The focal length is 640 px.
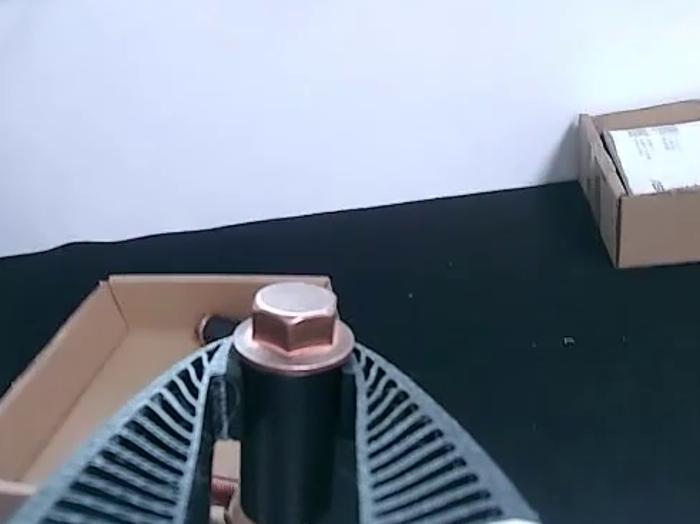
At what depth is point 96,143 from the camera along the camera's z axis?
487 millimetres

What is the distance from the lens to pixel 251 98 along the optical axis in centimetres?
46.1

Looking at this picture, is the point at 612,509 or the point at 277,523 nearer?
the point at 277,523

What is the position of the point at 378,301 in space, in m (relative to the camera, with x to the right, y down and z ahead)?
(0.018, 0.025, 0.410)

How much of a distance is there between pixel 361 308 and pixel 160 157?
0.207 metres

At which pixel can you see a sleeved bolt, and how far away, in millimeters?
[294, 319], 115 millimeters

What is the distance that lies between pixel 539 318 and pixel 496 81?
0.173 m

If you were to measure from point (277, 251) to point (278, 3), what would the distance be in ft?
0.570

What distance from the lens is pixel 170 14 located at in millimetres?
430

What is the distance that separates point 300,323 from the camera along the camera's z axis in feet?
0.380

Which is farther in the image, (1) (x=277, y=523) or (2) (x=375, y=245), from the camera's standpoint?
(2) (x=375, y=245)

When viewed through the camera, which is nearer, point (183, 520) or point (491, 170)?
point (183, 520)

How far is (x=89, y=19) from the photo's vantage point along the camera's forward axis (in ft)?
1.424

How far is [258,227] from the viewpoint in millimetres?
517

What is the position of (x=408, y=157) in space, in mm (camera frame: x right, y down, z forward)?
(44, -78, 481)

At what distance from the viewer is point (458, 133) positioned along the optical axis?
1.537 ft

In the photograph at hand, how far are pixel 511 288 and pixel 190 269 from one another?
0.776 ft

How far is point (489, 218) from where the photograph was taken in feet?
1.520
